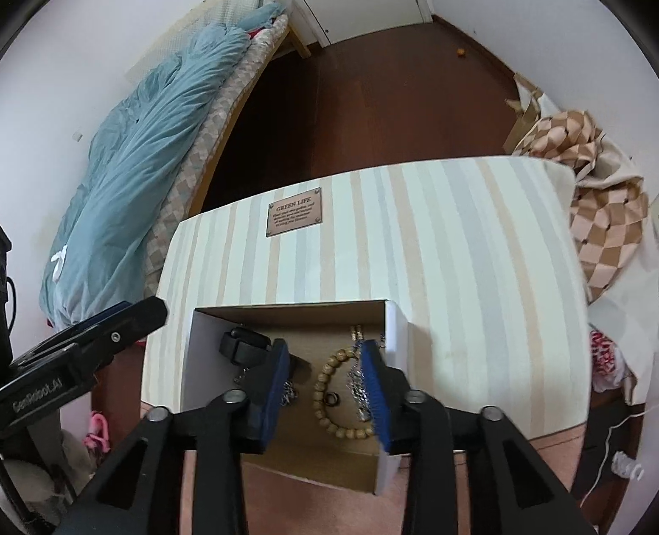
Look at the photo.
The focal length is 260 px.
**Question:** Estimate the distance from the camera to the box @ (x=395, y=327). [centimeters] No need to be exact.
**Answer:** 14 cm

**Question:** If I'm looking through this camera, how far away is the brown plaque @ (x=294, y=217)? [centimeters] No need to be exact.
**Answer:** 30 cm

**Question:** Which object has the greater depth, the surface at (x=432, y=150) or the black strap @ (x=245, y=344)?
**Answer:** The surface at (x=432, y=150)

